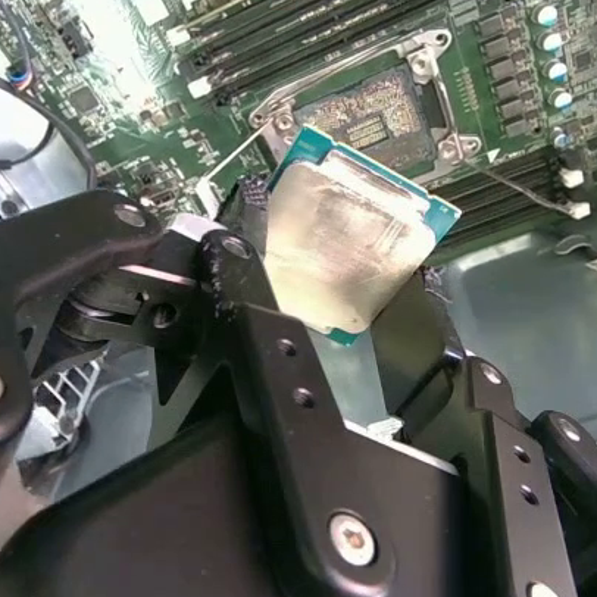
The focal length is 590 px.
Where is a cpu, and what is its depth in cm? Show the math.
Position in the image: (352, 249)
Edge pixels: (267, 200), (407, 280)
Apparent span = √((407 - 267)² + (280 - 200)²) = 161 px
Real span ≈ 4.2 cm
Distance from the camera = focal length × real span / apparent span = 590 × 4.2 / 161 = 15.4 cm
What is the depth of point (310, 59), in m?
0.270
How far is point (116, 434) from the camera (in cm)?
34.6
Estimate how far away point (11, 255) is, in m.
0.081
